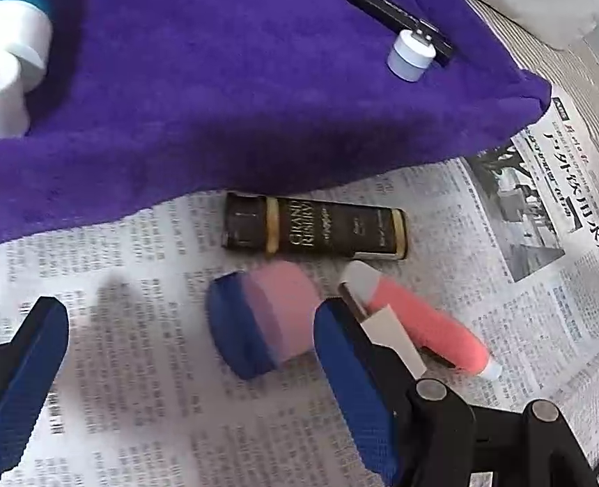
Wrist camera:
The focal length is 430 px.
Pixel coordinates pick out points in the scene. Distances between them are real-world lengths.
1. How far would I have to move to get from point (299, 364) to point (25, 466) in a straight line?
102 mm
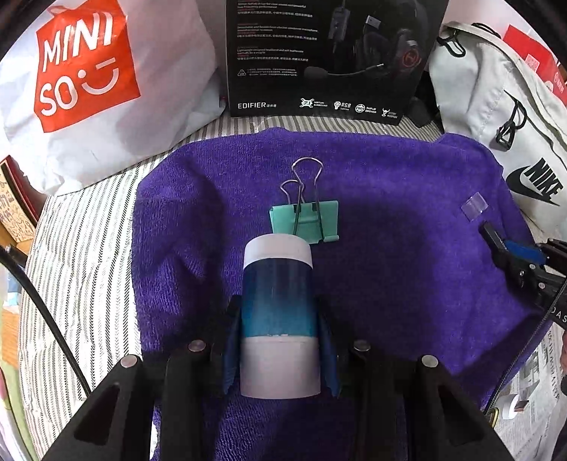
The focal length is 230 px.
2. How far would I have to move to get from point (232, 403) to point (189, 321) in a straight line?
48 mm
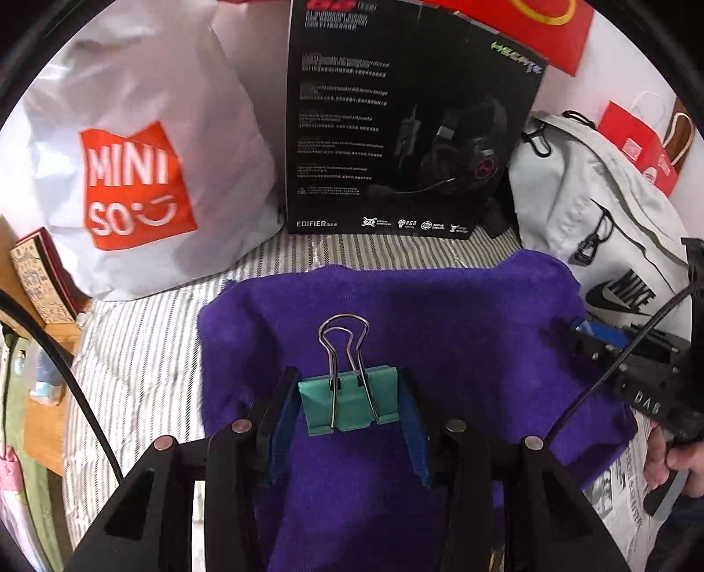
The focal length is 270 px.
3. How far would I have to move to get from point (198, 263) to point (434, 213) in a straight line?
228 mm
